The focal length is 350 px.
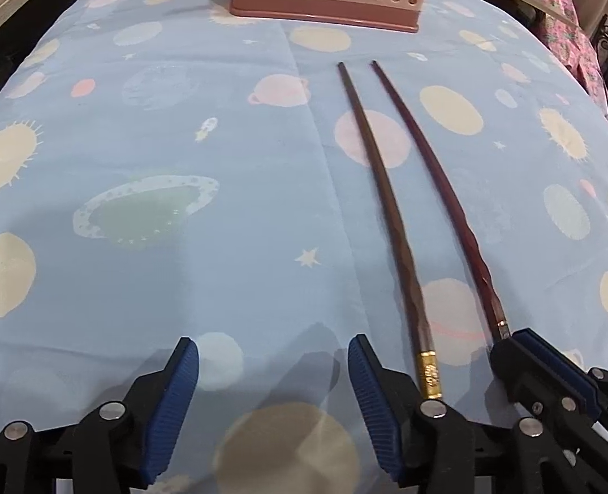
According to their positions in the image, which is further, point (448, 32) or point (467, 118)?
point (448, 32)

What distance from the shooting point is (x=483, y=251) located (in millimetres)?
169

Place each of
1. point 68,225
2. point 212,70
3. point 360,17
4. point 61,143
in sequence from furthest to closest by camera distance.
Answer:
point 360,17 > point 212,70 > point 61,143 > point 68,225

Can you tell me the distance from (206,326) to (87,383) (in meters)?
0.057

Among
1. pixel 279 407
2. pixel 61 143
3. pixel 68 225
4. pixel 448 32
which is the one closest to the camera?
pixel 279 407

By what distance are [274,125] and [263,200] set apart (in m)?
0.055

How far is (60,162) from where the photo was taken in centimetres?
16.3

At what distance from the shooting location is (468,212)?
18.0 cm

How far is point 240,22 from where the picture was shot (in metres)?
0.254

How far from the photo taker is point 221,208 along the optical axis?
0.161 meters

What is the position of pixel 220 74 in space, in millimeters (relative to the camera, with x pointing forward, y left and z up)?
(212, 55, 118)

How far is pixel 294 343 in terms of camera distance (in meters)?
0.136

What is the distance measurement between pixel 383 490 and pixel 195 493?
0.073 meters

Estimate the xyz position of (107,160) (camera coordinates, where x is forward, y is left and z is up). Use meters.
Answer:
(0.167, 0.108, 0.049)

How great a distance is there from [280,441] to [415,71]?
0.268 m

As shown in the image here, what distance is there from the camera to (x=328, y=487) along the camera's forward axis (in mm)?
109

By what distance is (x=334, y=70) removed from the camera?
22.8 centimetres

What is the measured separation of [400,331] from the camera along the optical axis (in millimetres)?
143

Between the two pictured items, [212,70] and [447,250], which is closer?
[447,250]

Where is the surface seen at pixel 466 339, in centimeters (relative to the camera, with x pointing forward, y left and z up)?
(14.5, -7.6, -4.2)

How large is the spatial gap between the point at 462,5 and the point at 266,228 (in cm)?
48.9

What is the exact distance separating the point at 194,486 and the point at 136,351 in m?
0.059
